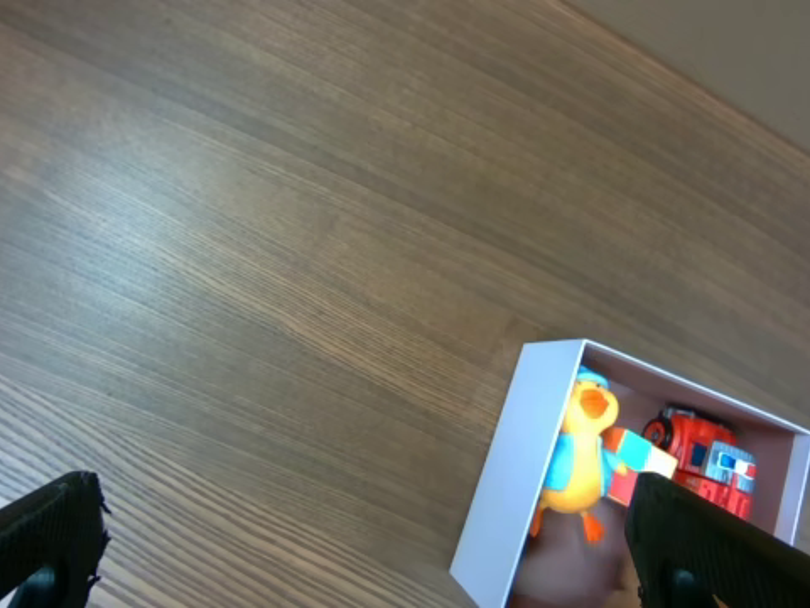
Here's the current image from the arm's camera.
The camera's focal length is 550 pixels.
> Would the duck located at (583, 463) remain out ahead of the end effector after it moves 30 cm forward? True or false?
False
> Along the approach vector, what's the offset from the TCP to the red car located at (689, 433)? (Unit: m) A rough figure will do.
0.26 m
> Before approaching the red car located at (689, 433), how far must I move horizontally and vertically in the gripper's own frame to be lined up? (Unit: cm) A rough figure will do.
Right by 24 cm, down by 20 cm
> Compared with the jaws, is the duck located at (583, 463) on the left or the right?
Right
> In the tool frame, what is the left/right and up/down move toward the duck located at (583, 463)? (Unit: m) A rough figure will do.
Right by 0.15 m, down by 0.19 m
